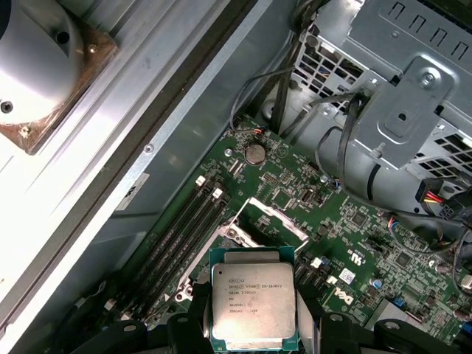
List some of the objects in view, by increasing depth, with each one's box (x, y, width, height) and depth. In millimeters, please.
black cable: [337, 94, 126, 132]; 232 mm
black cable: [280, 94, 75, 45]; 270 mm
black cable: [420, 201, 15, 15]; 275 mm
green computer motherboard: [123, 131, 347, 213]; 290 mm
black cable: [437, 223, 7, 19]; 291 mm
black RAM slot: [133, 195, 81, 108]; 294 mm
black RAM slot: [142, 201, 84, 112]; 295 mm
black cable: [367, 164, 14, 37]; 299 mm
black cable: [269, 38, 32, 96]; 314 mm

